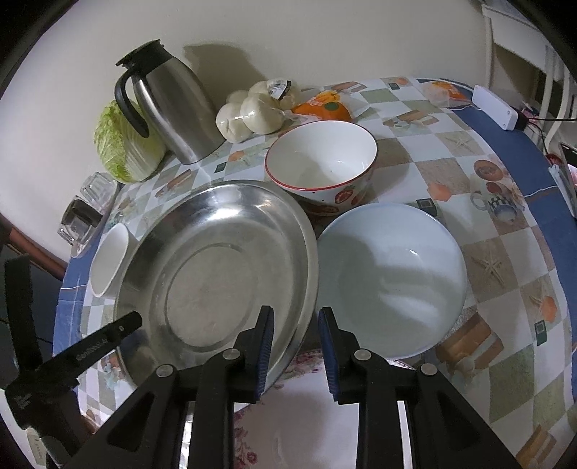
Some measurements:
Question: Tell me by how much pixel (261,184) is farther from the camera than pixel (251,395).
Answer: 132 mm

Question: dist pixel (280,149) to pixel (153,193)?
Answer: 315 mm

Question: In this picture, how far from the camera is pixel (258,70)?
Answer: 346 mm

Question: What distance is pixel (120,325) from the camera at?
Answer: 151 mm

